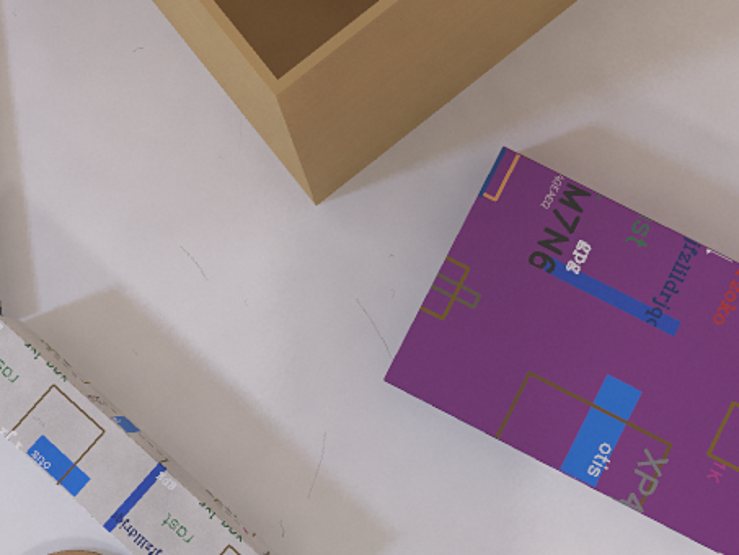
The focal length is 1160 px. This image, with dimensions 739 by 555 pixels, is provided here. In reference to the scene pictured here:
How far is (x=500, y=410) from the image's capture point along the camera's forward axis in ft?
1.90

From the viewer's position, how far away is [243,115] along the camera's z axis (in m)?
0.63

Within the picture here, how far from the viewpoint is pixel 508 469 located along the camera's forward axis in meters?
0.61

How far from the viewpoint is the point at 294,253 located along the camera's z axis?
0.62 metres

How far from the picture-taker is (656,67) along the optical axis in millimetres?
632

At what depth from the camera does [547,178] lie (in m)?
0.59

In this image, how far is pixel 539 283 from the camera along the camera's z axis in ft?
1.92

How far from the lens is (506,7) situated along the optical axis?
0.54 m

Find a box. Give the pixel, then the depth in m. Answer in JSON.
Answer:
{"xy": [116, 474], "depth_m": 0.574}

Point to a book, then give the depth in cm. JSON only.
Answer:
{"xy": [619, 353], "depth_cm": 58.1}
